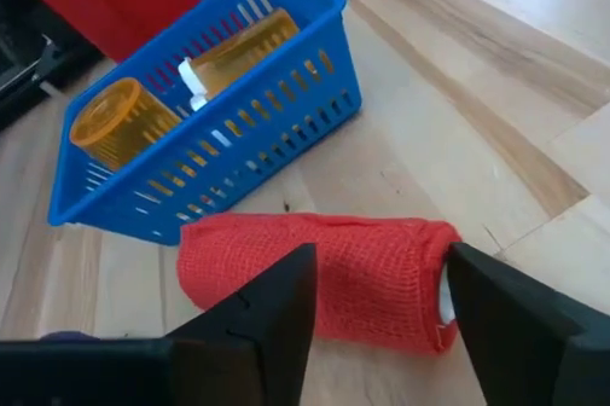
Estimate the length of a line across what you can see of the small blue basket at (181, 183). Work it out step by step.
Real size ≈ 14.8 cm
Opposite edges: (54, 224), (343, 9)
Size in pixels = sqrt((343 - 54)^2 + (224 - 9)^2) = 360 px
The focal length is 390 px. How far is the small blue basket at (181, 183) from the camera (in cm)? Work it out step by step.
Distance = focal length * real size / size in pixels = 390 * 14.8 / 360 = 16.0 cm
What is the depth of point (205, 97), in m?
0.189
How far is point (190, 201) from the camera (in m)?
0.186
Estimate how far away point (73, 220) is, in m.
0.162
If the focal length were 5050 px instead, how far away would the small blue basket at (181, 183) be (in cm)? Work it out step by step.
Distance = focal length * real size / size in pixels = 5050 * 14.8 / 360 = 207.6 cm
